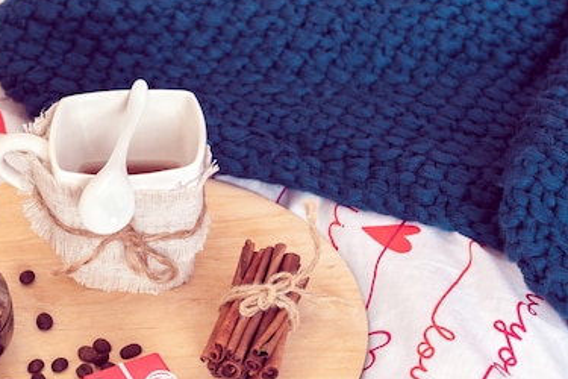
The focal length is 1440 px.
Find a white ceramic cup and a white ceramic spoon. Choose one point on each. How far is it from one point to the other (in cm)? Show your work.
White ceramic cup: pixel (97, 137), depth ~ 81.6 cm
White ceramic spoon: pixel (114, 176), depth ~ 75.1 cm
Offset in the image plane ~ 2.4 cm
Depth offset = 81.6 - 75.1 = 6.5 cm
Straight-line distance = sqrt(offset in the image plane**2 + depth offset**2) = sqrt(2.4**2 + 6.5**2) = 6.9 cm
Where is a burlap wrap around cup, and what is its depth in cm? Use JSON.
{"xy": [127, 247], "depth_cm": 79.4}
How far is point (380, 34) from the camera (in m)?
1.003
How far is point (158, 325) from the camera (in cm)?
80.2
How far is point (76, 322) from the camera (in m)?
0.804
